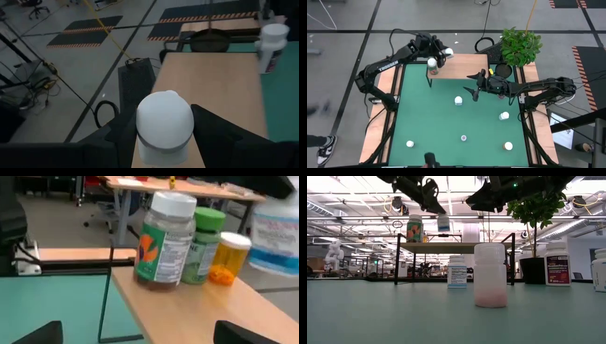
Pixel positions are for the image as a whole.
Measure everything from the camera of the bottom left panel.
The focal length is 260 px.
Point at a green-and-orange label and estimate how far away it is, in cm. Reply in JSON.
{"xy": [164, 241], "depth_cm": 29.5}
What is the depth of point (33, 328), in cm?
44.9
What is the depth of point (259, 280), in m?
2.80
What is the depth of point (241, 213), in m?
3.28
